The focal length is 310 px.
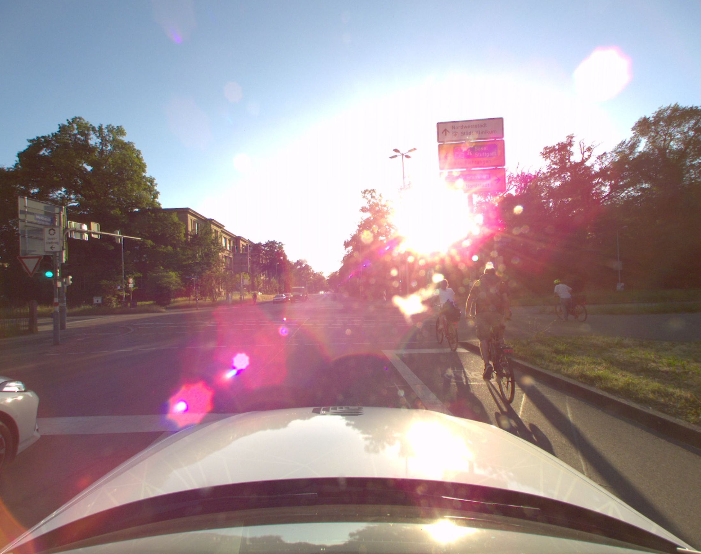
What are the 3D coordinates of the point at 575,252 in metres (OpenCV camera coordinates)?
(25.51, -2.66, 37.22)

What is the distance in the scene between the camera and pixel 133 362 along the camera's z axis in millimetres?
6892

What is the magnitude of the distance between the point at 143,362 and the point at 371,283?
141ft

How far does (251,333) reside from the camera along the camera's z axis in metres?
11.6

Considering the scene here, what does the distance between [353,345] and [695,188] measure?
4861 cm

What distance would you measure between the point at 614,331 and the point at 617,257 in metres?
38.5

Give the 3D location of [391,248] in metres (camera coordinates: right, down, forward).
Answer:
(6.02, -4.15, 47.76)

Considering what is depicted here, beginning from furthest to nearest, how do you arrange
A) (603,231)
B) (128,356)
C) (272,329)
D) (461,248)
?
(461,248), (603,231), (272,329), (128,356)

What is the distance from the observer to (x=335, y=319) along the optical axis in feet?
54.0

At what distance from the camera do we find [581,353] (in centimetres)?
655

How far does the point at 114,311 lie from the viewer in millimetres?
29573

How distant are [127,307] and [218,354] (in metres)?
35.0

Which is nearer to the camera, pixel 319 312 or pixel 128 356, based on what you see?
pixel 128 356

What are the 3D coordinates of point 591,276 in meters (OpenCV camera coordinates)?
(29.01, -0.05, 39.60)

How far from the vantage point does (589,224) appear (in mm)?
41614

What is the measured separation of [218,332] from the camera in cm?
1204

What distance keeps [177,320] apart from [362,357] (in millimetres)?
16664

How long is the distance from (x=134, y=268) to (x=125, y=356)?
1709 inches

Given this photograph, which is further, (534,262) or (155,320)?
(534,262)

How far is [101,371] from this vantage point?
6033mm

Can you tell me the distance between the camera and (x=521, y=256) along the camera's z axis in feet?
138

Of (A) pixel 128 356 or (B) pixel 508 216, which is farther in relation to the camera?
(B) pixel 508 216

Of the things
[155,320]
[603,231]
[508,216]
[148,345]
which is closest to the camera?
[148,345]
